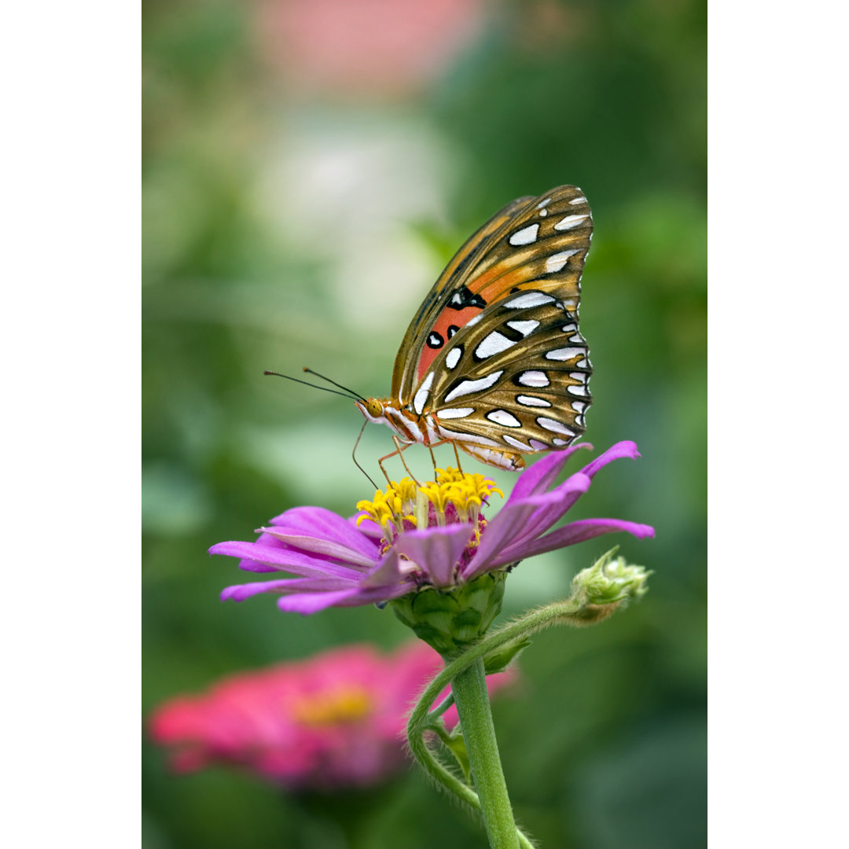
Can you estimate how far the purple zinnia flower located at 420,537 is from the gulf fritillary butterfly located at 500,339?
6.3 cm
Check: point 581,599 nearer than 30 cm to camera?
yes
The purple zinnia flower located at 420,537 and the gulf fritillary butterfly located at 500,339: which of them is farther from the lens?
the gulf fritillary butterfly
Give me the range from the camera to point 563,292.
24.6 cm
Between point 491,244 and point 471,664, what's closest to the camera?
point 471,664
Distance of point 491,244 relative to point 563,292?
1.4 cm
